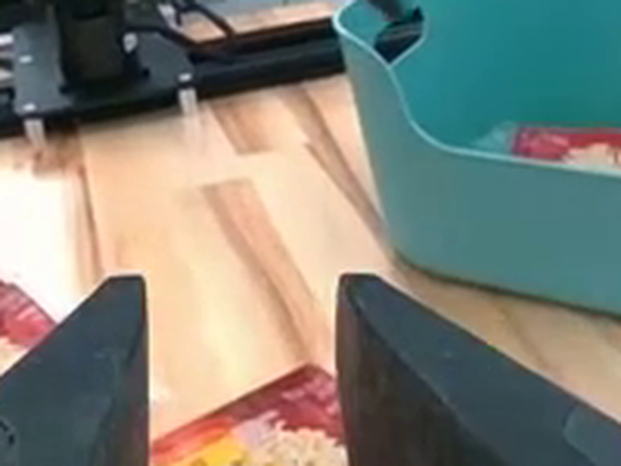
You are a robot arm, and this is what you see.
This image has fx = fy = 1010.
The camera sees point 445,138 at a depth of 54.0 cm.
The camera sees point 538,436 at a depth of 7.4 cm.
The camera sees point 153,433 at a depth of 39.7 cm.
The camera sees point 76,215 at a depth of 56.4 cm.
